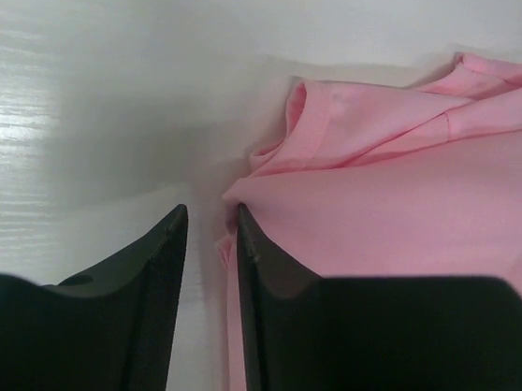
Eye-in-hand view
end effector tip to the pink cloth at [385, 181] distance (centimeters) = 8.5
